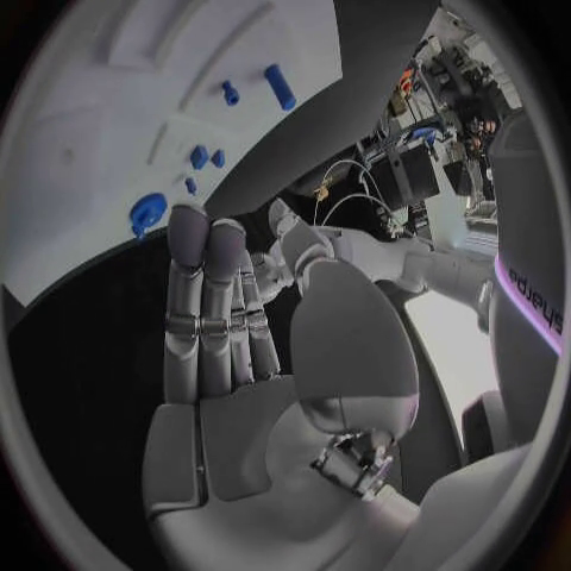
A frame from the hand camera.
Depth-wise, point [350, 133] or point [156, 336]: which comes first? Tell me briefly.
Checking point [350, 133] against point [156, 336], the one with less depth is point [350, 133].
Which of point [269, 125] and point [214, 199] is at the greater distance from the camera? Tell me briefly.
Of the two, point [269, 125] and point [214, 199], the farther is point [214, 199].
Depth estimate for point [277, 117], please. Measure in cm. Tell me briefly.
The distance between the lens and point [277, 117] is 19.6 centimeters.
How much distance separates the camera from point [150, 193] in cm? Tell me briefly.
The range from the camera to point [150, 193] is 17.2 centimeters.
